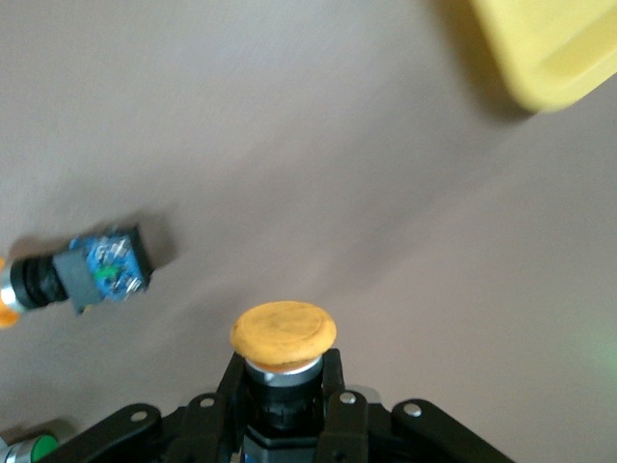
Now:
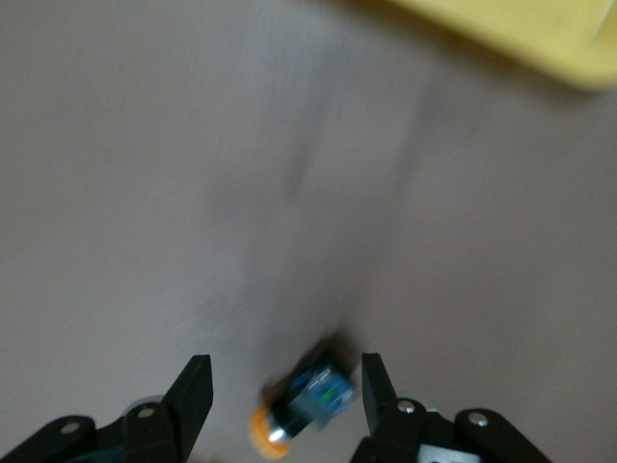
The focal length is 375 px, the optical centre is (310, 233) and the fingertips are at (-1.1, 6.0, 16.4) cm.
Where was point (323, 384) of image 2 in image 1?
[112, 254]
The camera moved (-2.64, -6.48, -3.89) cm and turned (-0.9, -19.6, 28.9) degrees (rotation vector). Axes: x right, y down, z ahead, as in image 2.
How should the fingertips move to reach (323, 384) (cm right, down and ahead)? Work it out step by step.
In image 1: (112, 254)
Lens distortion: small
Without the rotation = (112, 254) rotated by (0.9, 19.6, -28.9) degrees = (280, 300)
Disparity in y = 300 - 384 = -84 px
Pixels from centre = 300 - 233 = 67 px
Depth = (focal length × move down - pixels from centre × move ahead) / disparity = (375 × (-6.48) - 67 × (-3.89)) / (-84) = (-2430 - (-260.63)) / (-84) = -2169.37 / (-84) = 25.8 cm
Right of the camera = (x - centre x) × depth / focal length = (323 - 310) × 25.8 / 375 = 0.9 cm
Down from the camera = (y - centre y) × depth / focal length = (384 - 233) × 25.8 / 375 = 10.4 cm
From the fingertips = (right, down, depth) - fingertips = (0.9, 10.4, 25.8) - (-1.1, 6.0, 16.4) = (2.0, 4.4, 9.4) cm
Would the fingertips close on that exact spot? no
